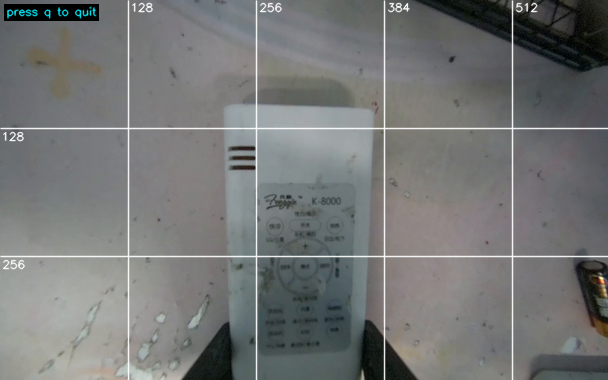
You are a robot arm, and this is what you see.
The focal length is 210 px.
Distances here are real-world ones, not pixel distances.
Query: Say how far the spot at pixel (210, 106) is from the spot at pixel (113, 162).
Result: Close to 4.4 cm.
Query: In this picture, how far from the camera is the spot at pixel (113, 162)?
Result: About 8.6 cm.
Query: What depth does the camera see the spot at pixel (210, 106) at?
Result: Depth: 8.9 cm.
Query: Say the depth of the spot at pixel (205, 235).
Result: Looks like 9.3 cm.
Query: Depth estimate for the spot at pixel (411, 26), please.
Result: It's roughly 9.9 cm from the lens.
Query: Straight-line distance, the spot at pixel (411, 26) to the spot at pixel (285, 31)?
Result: roughly 6.0 cm
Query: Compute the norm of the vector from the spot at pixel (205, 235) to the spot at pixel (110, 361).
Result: 6.5 cm or so.
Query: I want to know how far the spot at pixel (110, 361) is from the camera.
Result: 9.1 cm, roughly.
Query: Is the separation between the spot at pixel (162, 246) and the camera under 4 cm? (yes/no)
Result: no
